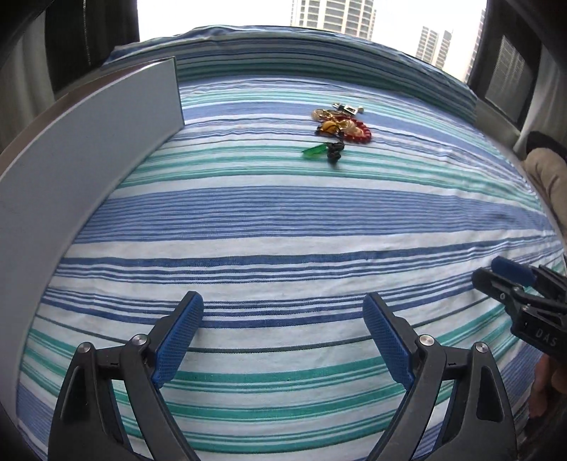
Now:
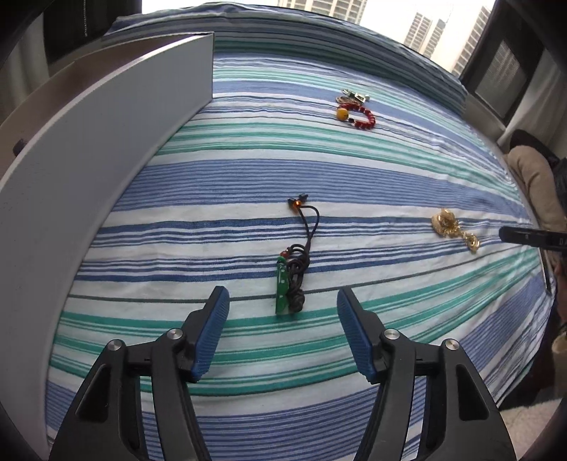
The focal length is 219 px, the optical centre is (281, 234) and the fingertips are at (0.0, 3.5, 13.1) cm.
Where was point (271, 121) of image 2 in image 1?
[236, 144]
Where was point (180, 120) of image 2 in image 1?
[145, 151]
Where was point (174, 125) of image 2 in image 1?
[138, 156]
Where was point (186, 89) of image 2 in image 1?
[147, 119]
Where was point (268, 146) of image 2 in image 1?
[224, 173]
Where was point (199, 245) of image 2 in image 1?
[129, 285]
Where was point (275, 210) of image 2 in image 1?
[212, 248]
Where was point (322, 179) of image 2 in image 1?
[280, 208]
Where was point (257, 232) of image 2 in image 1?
[187, 274]
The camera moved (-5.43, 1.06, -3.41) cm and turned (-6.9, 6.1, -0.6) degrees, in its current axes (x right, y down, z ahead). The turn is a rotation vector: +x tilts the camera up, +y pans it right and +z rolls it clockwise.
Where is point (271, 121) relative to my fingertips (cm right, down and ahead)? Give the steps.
Same point in image 1: (236, 144)
Lens distortion: significant, but it mostly cancels in the depth
Corrected for the turn = (236, 144) rotated by (6.9, -6.1, 0.6) degrees = (209, 107)
Shift in x = 209 - 271 = -62 px
Pixels from centre = 209 - 281 = -72 px
Depth = (focal length × move right - pixels from centre × move ahead) / shift = (219 × (-5.43) - (-72) × (-3.41)) / (-62) = (-1189.17 - 245.52) / (-62) = -1434.69 / (-62) = 23.1 cm
Right of the camera ≈ -1.2 cm
Down from the camera ≈ -13.2 cm
Offset = (right, down, depth) - fingertips = (-1.2, -13.2, 23.1) - (0.0, 3.5, 13.1) = (-1.2, -16.7, 10.0) cm
Would closing now pinch that exact spot? no
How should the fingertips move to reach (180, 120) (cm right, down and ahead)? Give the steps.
Same point in image 1: (145, 151)
Lens distortion: too large to triangulate
Depth by eye ≈ 19.1 cm
Right of the camera ≈ -10.6 cm
Down from the camera ≈ -12.1 cm
Offset = (right, down, depth) - fingertips = (-10.6, -12.1, 19.1) - (0.0, 3.5, 13.1) = (-10.6, -15.6, 6.0) cm
Would closing now pinch that exact spot? no
